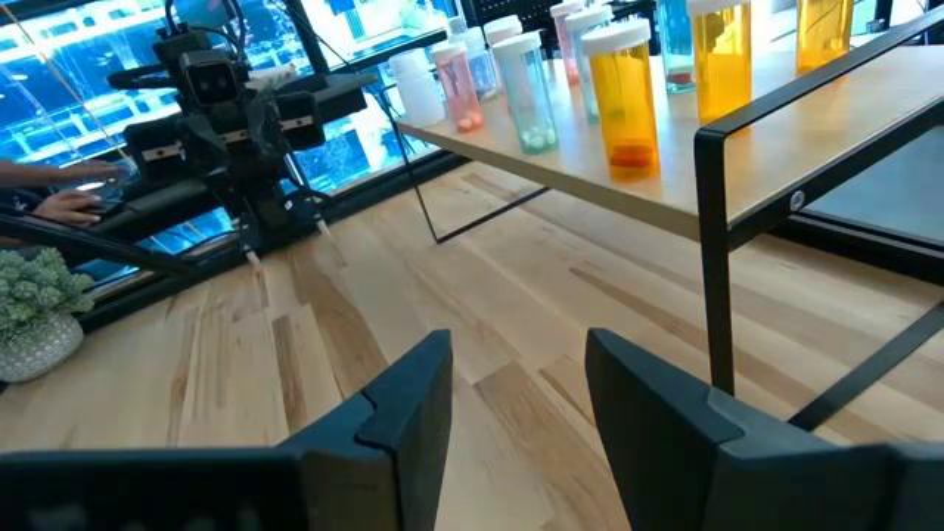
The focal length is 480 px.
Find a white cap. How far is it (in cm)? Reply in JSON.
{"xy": [614, 37], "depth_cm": 18.5}
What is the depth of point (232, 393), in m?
0.42
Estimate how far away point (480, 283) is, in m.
0.47
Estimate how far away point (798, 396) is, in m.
0.27
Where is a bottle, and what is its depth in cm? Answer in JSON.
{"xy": [516, 52], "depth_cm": 25.4}
